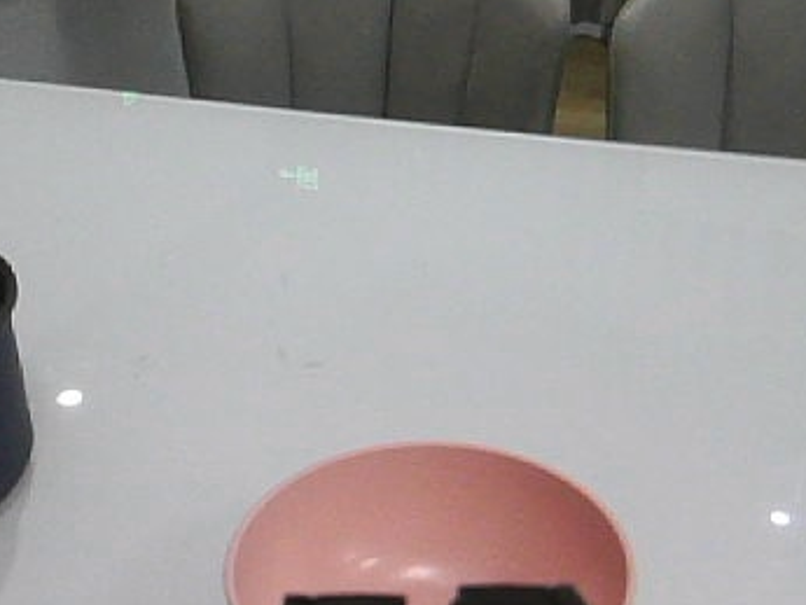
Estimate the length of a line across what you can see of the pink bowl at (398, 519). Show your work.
Physical size ≈ 13.1 cm
Edge pixels: (230, 555), (627, 555)
Size in pixels = 627 - 230 = 397 px
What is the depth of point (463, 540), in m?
0.433
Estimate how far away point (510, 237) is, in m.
0.747
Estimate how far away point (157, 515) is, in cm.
49.3
